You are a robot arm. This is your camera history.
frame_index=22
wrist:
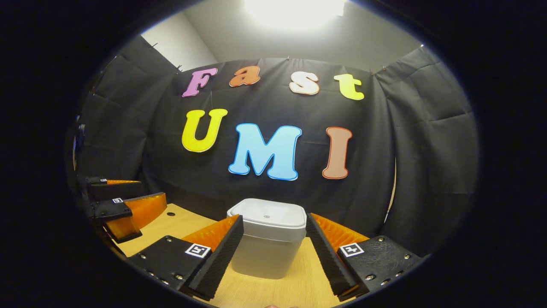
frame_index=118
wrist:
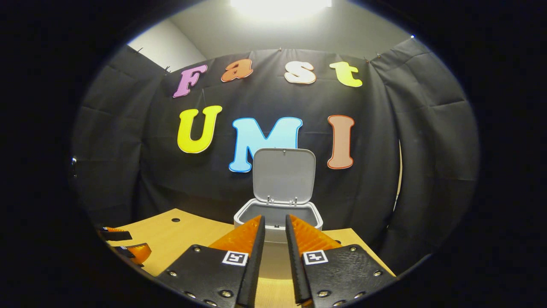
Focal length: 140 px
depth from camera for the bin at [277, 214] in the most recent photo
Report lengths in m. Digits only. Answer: 0.434
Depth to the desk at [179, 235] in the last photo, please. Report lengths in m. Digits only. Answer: 0.410
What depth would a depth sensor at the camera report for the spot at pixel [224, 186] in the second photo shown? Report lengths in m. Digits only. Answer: 0.656
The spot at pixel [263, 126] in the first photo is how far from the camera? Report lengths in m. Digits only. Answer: 0.688
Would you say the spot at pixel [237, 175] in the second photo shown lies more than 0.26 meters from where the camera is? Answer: yes
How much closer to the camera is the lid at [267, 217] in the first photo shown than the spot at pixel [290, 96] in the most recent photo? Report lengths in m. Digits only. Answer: 0.323
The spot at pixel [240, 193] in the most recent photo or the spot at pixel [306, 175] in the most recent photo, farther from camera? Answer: spot at pixel [240, 193] in the most recent photo
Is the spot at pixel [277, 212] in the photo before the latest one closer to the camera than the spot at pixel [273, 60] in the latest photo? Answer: yes
